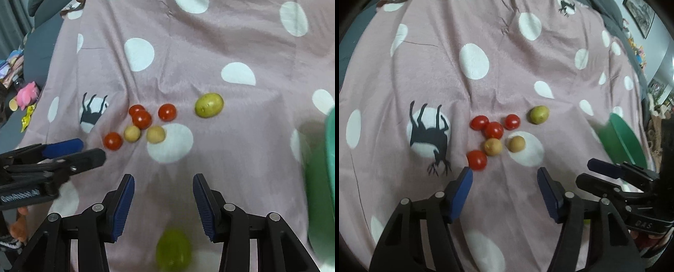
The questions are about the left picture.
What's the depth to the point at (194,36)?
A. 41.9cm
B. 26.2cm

B. 26.2cm

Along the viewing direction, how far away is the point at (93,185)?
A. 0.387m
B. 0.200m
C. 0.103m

B. 0.200m

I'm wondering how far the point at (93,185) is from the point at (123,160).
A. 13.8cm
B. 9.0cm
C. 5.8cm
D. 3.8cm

C. 5.8cm

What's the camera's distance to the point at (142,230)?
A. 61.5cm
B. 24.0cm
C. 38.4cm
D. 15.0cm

D. 15.0cm

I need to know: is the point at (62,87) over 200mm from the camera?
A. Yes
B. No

A. Yes

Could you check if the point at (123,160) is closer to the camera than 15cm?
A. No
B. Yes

A. No

